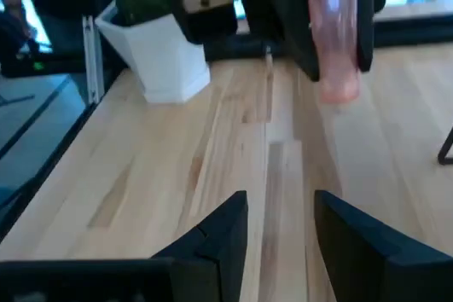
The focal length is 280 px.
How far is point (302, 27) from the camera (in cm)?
14.5
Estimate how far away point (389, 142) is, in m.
0.356
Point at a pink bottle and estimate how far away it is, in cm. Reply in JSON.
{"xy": [333, 15], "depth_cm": 13.4}
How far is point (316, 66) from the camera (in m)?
0.148
